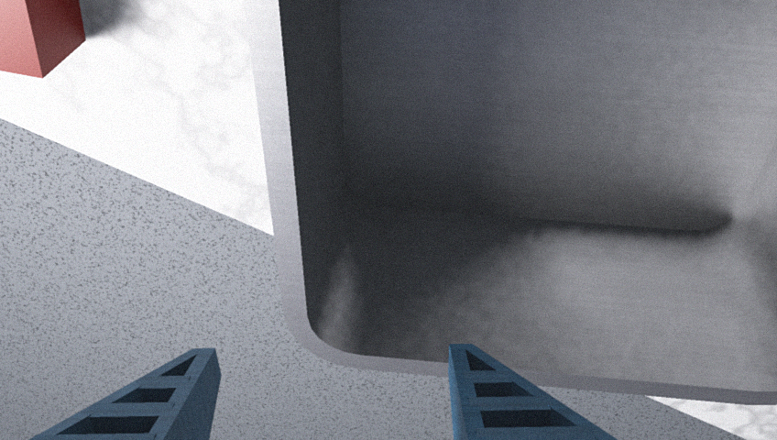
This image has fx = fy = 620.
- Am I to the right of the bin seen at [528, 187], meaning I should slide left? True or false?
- false
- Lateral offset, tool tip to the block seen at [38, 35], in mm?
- left: 89 millimetres
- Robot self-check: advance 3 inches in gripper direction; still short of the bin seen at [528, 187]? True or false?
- true
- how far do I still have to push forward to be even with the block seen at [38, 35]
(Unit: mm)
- roughly 103 millimetres
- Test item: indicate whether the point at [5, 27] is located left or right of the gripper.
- left
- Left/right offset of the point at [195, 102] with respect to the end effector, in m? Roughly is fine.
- left: 0.06 metres
